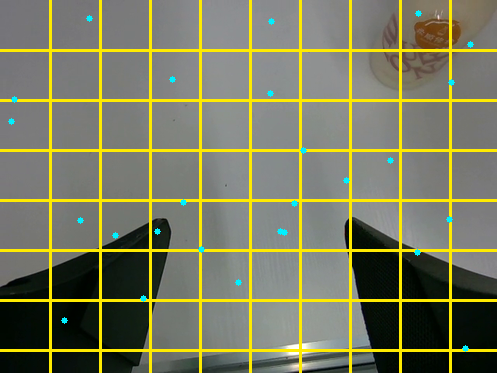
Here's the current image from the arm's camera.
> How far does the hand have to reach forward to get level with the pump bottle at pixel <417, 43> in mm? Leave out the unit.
198
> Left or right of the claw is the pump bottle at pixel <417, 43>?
right
